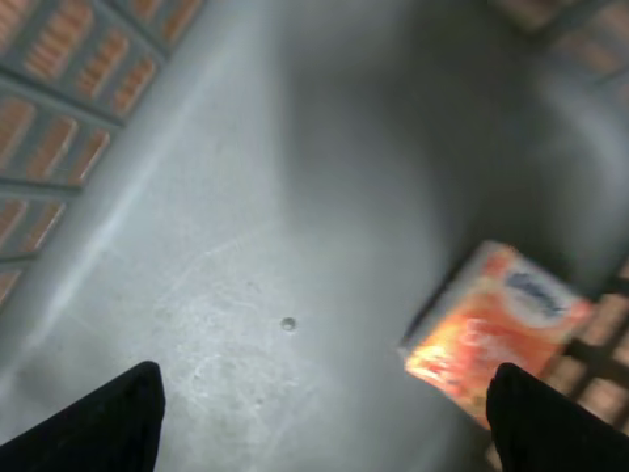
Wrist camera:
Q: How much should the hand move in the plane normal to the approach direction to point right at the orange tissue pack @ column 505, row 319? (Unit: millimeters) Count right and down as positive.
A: (80, 42)
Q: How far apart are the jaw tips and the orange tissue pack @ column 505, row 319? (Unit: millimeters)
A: 121
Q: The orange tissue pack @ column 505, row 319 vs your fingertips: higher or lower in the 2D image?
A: higher
